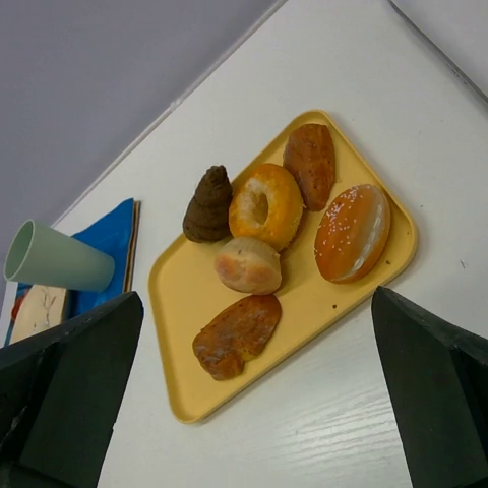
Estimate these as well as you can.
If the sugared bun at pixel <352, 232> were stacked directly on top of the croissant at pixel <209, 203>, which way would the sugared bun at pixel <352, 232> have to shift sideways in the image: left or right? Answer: Left.
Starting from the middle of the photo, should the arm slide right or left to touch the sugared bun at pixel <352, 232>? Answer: Right.
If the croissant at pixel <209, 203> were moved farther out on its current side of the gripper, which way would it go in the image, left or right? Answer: Left.
